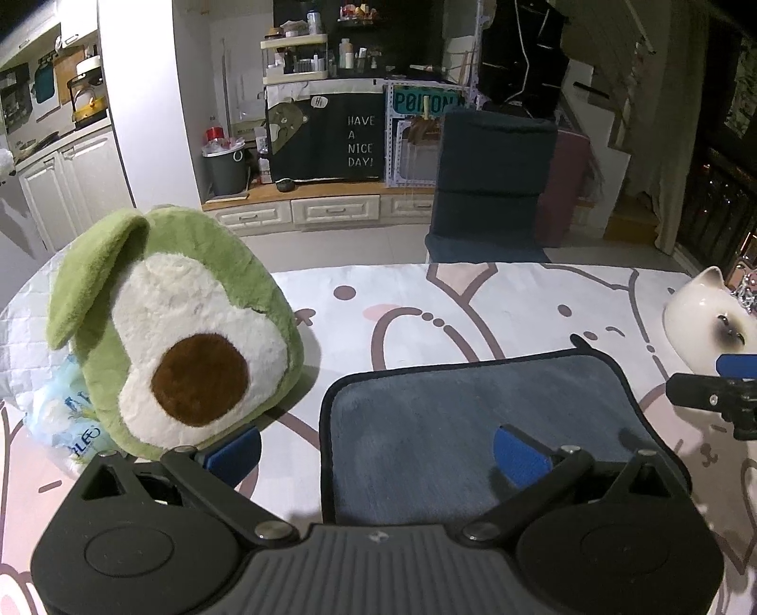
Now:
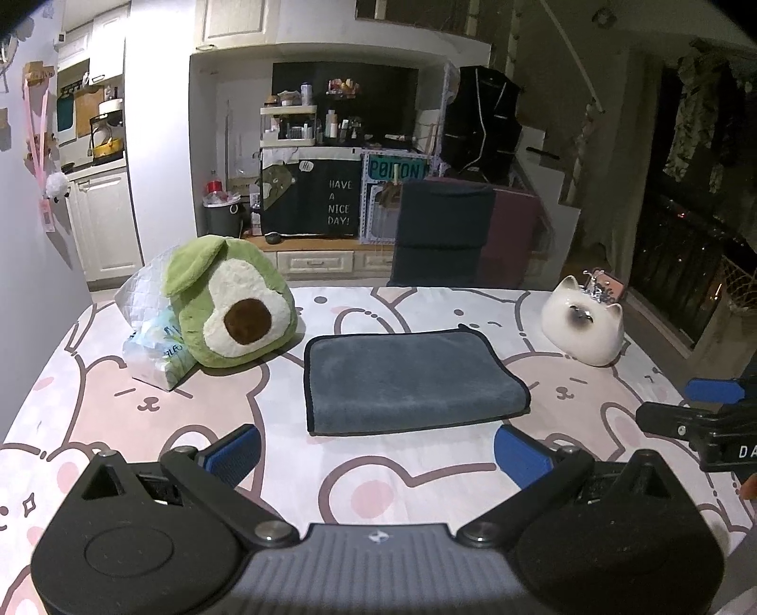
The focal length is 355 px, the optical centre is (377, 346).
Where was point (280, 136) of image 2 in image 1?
[286, 70]
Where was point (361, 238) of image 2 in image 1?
[387, 180]
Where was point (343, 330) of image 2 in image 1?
[388, 357]
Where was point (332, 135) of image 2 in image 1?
[348, 66]
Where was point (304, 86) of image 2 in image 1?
[311, 15]
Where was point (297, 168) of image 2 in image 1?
[309, 105]
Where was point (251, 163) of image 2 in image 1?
[257, 105]
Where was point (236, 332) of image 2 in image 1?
[178, 409]
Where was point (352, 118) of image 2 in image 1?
[370, 46]
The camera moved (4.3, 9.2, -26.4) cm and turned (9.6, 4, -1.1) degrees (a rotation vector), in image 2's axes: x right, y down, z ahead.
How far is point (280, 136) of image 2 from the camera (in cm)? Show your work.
Same point in image 1: (286, 70)
Lens distortion: too large to triangulate
Depth ~ 176.3 cm
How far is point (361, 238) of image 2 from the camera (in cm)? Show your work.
Same point in image 1: (387, 180)
Lens distortion: too large to triangulate
Depth ~ 215.7 cm
